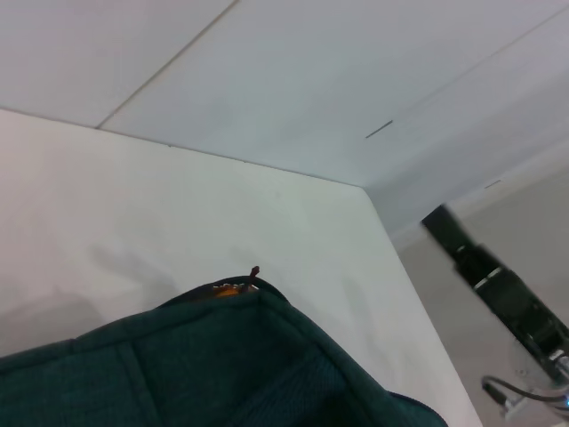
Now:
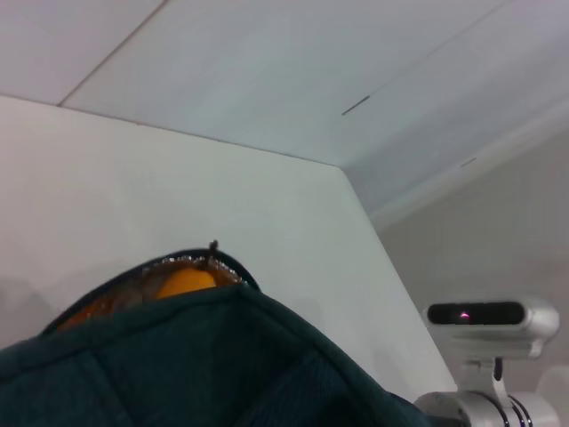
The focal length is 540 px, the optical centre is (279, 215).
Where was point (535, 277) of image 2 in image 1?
[558, 302]
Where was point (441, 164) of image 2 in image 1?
[463, 186]
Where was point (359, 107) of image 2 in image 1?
[383, 130]
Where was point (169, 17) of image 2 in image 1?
[205, 47]
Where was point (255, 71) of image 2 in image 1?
[284, 97]
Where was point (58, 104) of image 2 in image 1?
[96, 126]
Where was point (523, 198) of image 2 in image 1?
[546, 222]
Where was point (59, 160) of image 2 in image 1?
[97, 180]
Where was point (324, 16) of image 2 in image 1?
[351, 46]
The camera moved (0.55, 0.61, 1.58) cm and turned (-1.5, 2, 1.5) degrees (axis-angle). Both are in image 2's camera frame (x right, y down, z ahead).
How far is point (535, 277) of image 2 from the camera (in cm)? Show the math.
Same point in image 1: (558, 302)
Lens distortion: small
Corrected for the turn = (558, 302) rotated by (1.5, -2, -1.5) degrees = (536, 279)
Shift in y = 279 - 277 = 2 px, too small to triangulate
Depth by eye: about 147.6 cm
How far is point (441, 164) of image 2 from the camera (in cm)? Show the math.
Same point in image 1: (463, 186)
Lens distortion: small
Corrected for the turn = (463, 186) rotated by (1.5, -2, -1.5) degrees = (442, 168)
Shift in y = 168 - 164 = 4 px, too small to triangulate
Depth by eye: about 123.6 cm
